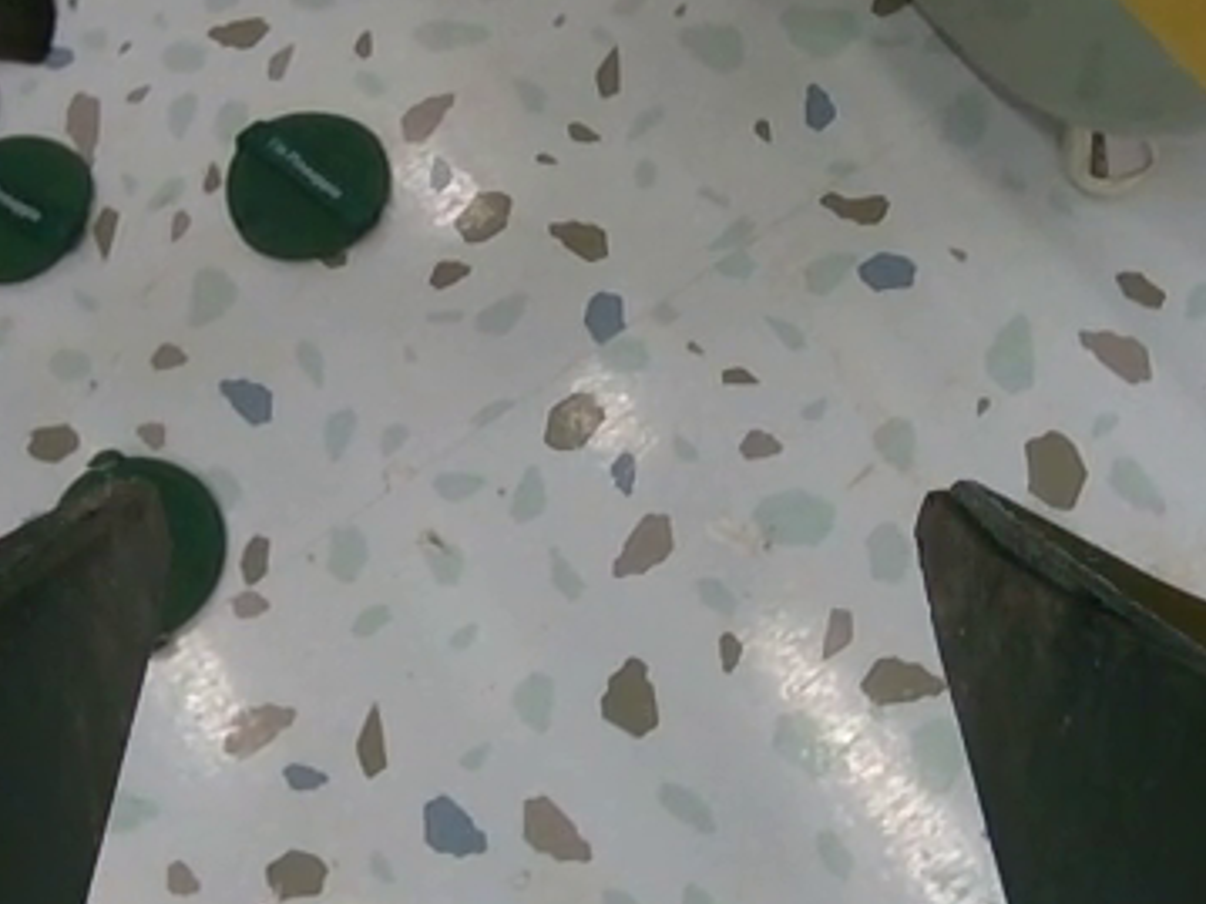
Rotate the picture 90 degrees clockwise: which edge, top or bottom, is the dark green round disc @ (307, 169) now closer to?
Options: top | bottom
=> top
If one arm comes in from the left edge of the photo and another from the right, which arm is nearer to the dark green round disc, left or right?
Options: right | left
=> left
